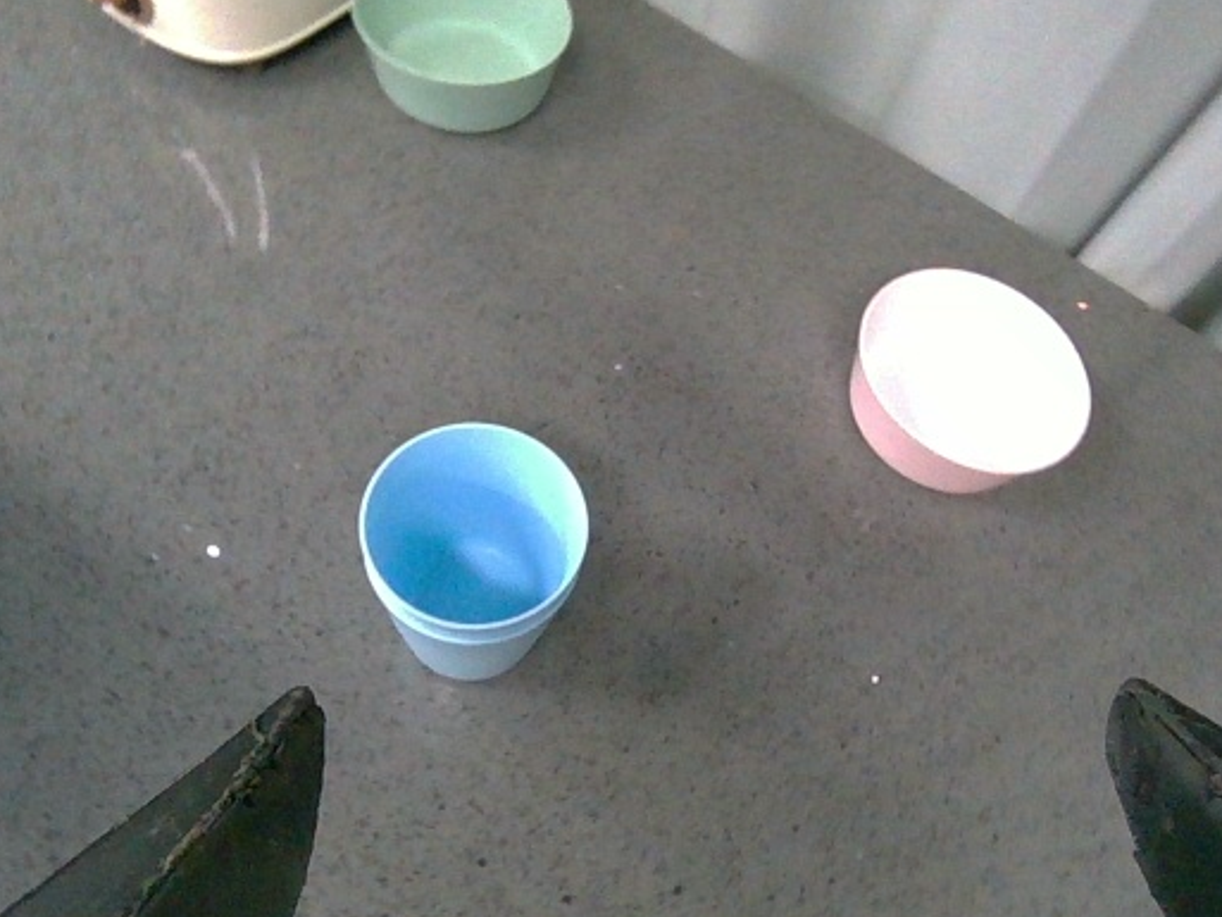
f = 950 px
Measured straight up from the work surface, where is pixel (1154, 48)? ~13.0 centimeters
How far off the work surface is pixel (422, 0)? ~2.1 centimeters
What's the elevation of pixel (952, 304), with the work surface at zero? ~2.8 centimeters
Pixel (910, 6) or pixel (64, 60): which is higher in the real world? pixel (910, 6)
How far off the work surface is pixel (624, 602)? ~0.0 centimeters
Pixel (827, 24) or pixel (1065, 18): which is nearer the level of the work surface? pixel (827, 24)
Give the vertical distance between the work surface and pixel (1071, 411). ~3.9 centimeters
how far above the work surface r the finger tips ~29.2 centimeters
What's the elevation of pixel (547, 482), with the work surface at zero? ~8.4 centimeters
